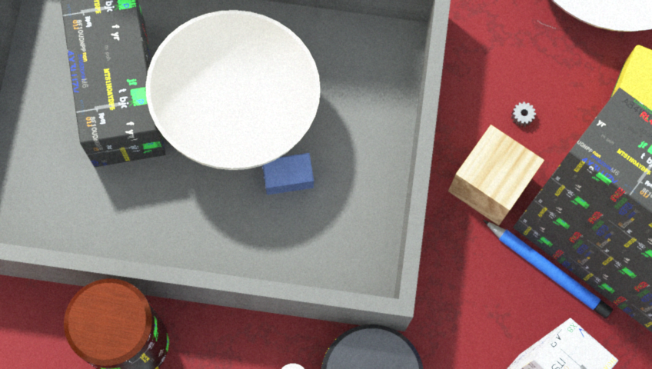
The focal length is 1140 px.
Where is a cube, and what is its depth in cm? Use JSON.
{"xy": [494, 174], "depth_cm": 96.4}
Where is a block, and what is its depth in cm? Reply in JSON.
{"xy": [288, 174], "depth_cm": 98.8}
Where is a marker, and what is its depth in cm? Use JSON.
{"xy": [551, 270], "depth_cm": 98.7}
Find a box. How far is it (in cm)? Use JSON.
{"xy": [111, 80], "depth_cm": 96.0}
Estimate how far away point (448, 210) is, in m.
1.01
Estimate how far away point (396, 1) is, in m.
1.02
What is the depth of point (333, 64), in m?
1.04
